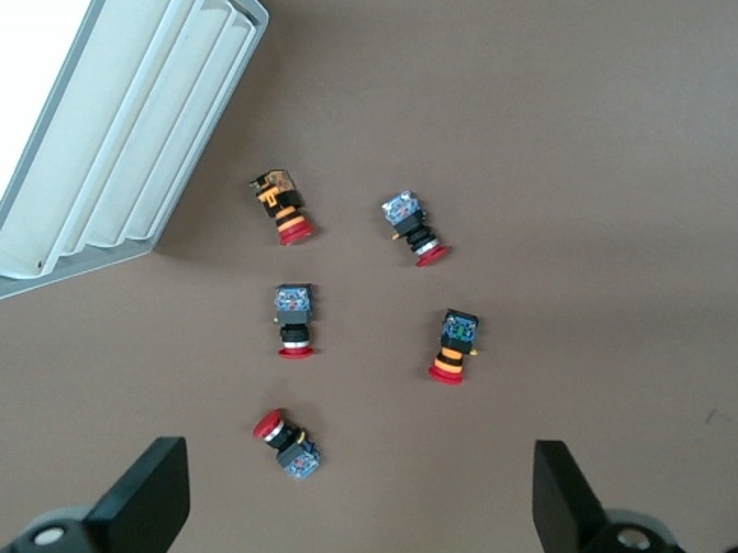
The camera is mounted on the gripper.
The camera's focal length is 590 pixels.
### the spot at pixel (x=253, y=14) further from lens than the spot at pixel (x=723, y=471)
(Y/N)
N

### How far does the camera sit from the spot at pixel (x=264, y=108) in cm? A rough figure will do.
62 cm

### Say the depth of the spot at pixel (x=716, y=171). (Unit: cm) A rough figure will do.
60 cm

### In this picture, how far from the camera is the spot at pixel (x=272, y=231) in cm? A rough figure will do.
65 cm

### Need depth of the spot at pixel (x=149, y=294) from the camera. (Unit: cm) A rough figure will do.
67 cm

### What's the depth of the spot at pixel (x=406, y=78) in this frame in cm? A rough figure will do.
61 cm

